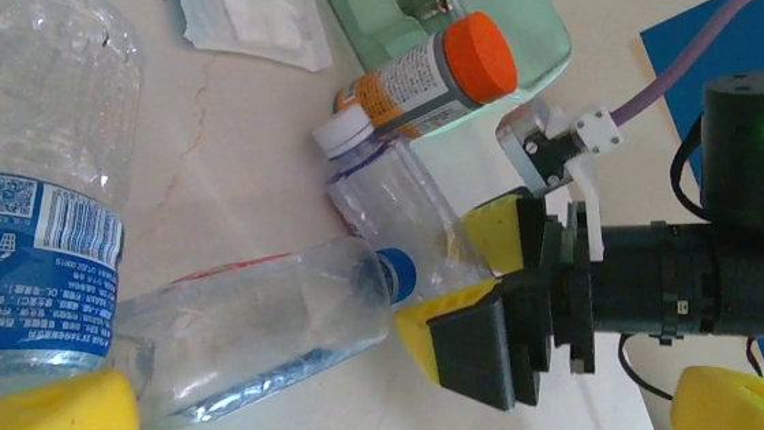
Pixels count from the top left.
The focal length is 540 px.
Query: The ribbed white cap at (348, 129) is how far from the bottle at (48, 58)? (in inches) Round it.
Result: Approximately 7 inches
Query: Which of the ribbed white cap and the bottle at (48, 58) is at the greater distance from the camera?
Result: The ribbed white cap
